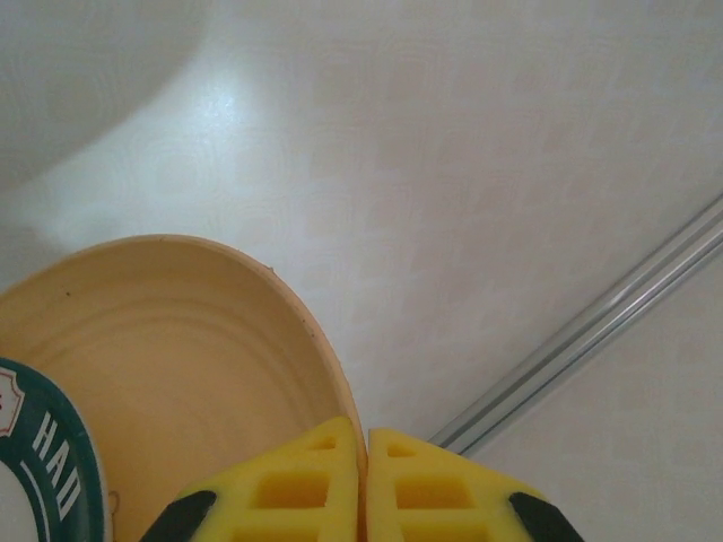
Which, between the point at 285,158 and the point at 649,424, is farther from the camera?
the point at 649,424

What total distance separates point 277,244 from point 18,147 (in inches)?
6.17

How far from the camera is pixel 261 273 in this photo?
119 mm

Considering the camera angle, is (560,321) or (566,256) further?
(560,321)

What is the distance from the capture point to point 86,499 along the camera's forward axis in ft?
0.345

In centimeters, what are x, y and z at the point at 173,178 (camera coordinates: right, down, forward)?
(-11.5, -5.9, 27.1)

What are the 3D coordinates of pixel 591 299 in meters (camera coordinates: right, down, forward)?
(0.262, 0.029, 0.504)

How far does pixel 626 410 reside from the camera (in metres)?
0.462

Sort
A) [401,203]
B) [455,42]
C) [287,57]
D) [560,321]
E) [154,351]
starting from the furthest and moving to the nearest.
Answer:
[560,321] → [401,203] → [455,42] → [287,57] → [154,351]

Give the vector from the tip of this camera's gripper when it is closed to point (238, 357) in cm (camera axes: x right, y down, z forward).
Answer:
(-3.8, -1.1, 4.3)

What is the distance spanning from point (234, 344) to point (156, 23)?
0.185 meters

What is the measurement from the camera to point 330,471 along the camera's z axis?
70 millimetres

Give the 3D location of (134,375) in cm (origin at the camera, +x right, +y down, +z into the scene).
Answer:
(-7.5, 3.3, 14.7)

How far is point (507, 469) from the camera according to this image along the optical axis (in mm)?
508

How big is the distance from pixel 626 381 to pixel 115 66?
20.90 inches

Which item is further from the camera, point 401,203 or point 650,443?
point 650,443

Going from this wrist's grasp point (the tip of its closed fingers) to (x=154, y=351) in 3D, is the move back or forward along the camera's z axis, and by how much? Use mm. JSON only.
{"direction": "forward", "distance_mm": 53}

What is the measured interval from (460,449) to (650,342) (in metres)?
0.244

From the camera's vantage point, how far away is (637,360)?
18.84 inches

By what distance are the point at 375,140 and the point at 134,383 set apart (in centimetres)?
21.5

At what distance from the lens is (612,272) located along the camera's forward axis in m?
0.488

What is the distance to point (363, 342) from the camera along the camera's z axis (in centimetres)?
41.2

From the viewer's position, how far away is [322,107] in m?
0.275

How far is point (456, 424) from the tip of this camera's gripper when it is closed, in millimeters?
485

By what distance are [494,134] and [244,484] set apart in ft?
1.040

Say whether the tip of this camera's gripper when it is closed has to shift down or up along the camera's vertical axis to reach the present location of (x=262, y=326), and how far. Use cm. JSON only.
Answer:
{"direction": "up", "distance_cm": 2.1}

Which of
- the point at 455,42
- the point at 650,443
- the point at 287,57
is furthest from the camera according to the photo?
the point at 650,443
